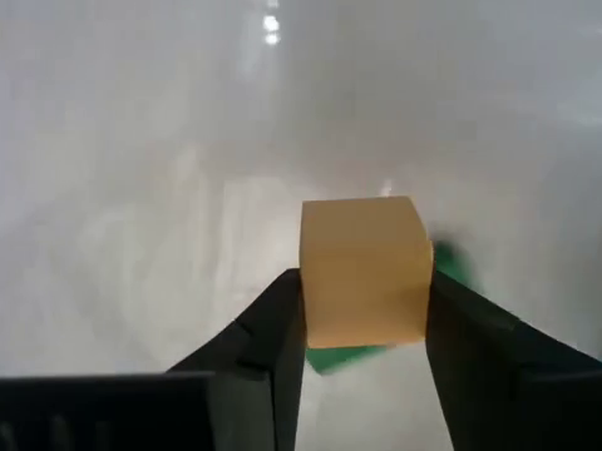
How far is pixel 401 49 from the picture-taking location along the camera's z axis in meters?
0.13

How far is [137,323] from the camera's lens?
0.586 ft

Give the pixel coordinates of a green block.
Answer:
(449, 264)

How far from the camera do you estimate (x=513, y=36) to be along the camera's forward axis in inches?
4.97

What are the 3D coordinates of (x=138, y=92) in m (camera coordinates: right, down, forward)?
(-0.055, -0.045, 0.141)

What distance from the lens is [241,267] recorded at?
0.17 m

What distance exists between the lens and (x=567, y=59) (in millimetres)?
128

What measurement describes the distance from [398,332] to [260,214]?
0.07 m

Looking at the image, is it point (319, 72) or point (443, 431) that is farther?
point (443, 431)

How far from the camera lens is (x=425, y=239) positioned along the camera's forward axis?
9.3 centimetres

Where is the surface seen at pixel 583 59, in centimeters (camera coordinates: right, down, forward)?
(9.5, -5.6, 12.7)

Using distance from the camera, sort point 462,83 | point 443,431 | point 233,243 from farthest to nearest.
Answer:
point 443,431, point 233,243, point 462,83

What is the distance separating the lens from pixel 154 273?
16.9cm

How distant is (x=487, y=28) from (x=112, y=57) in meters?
0.12

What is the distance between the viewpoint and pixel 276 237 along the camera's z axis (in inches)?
6.29

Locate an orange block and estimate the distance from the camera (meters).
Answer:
(361,264), 0.094 meters

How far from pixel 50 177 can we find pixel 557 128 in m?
0.18

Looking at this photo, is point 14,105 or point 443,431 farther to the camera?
point 443,431

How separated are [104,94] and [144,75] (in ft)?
0.05
